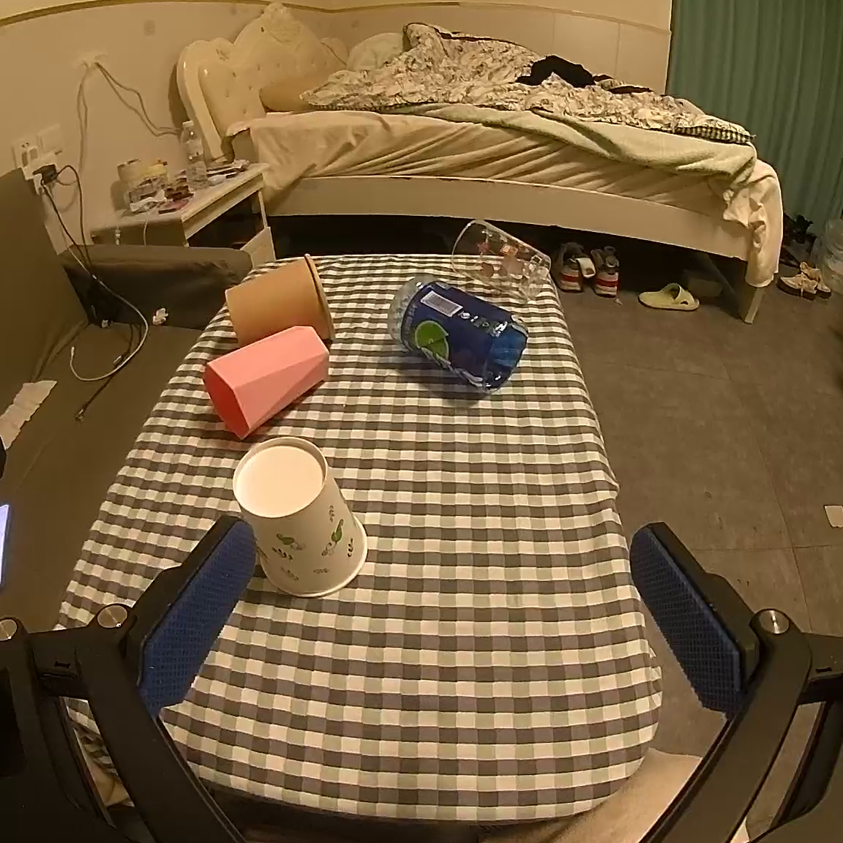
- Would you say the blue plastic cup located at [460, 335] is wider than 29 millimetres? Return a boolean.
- true
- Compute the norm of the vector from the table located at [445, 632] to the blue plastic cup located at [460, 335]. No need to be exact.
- about 222 millimetres
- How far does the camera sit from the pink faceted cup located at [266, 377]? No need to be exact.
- about 325 millimetres
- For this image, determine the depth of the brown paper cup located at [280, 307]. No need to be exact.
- about 377 millimetres
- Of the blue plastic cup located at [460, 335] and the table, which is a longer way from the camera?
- the blue plastic cup
